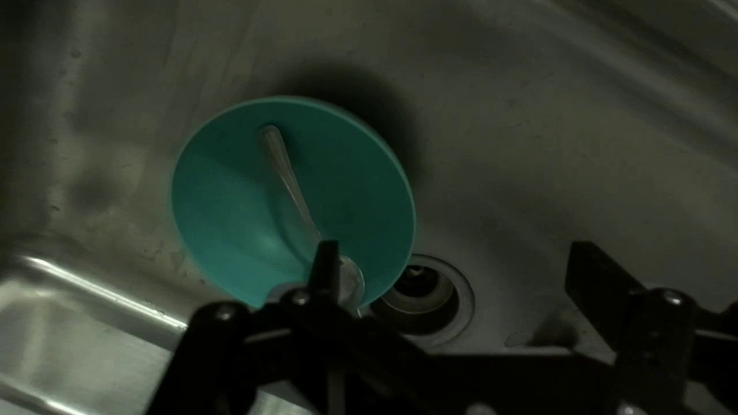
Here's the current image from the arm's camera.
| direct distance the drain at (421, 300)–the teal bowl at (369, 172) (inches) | 6.2 |
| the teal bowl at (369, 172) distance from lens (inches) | 12.2 |
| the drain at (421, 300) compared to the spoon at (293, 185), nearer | spoon |
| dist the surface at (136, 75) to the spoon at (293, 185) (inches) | 6.0 |
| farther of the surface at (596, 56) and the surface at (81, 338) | surface at (81, 338) |
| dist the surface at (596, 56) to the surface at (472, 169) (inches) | 4.4 |
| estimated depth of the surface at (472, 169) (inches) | 13.0 |
